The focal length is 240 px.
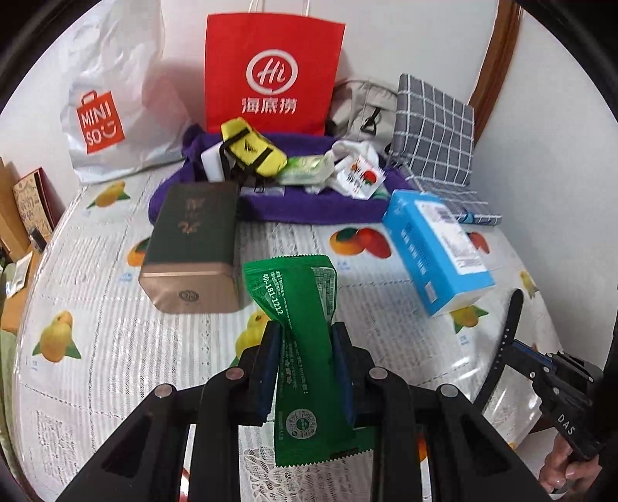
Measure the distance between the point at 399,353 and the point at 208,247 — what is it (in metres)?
0.197

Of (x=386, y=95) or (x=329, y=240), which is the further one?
(x=386, y=95)

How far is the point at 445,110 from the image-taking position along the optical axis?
0.357 metres

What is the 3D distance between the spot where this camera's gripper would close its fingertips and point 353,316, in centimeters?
11.0

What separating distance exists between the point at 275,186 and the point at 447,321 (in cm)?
28.9

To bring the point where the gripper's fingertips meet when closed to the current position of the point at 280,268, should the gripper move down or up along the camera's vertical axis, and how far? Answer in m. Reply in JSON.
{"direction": "up", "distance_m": 0.035}

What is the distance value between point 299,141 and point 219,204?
268 mm

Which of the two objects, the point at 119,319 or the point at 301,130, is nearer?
the point at 119,319

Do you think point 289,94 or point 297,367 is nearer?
point 297,367

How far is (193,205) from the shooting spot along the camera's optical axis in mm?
198

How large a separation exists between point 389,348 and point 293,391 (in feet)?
0.467

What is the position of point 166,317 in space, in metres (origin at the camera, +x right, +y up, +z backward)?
(-0.131, -0.046, -0.194)

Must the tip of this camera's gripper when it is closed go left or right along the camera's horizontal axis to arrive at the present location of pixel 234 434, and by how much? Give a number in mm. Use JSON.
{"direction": "left", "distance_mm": 21}

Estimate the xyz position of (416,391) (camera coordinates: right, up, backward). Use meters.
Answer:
(0.041, -0.045, -0.072)

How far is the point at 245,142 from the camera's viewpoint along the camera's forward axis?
0.293 m

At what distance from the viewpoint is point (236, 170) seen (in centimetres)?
29.1

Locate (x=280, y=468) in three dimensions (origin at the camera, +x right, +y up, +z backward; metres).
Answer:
(-0.018, -0.154, -0.133)

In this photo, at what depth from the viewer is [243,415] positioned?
6.4cm

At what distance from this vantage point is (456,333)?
23.1cm

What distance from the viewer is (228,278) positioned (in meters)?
0.169

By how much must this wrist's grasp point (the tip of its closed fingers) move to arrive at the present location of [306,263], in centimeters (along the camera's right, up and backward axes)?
(0.1, 3.7, -1.0)

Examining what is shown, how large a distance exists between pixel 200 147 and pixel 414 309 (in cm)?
40.4

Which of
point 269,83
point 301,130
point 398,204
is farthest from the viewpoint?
point 301,130

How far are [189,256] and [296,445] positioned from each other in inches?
5.74

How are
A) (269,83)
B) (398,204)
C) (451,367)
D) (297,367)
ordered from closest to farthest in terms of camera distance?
(297,367) → (451,367) → (398,204) → (269,83)

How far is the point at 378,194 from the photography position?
330mm

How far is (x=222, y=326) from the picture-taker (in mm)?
200
